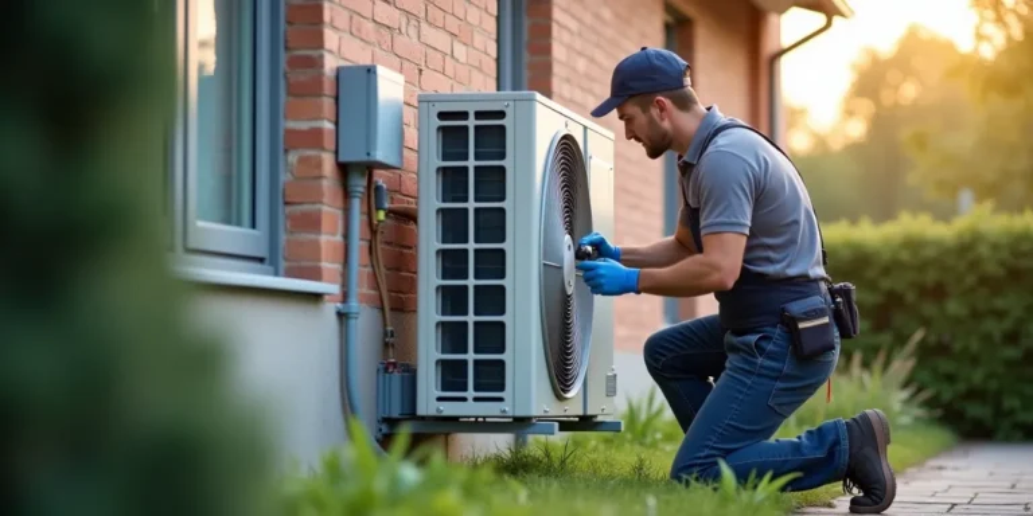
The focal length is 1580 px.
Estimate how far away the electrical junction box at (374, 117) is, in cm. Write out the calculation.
Opposite edges: (370, 64), (369, 166)
Physical size ≈ 32.3 cm
Size in the image = √((370 − 369)² + (166 − 64)²) = 102 px
Depth = focal length × physical size / size in the image = 1580 × 32.3 / 102 = 500.3 cm
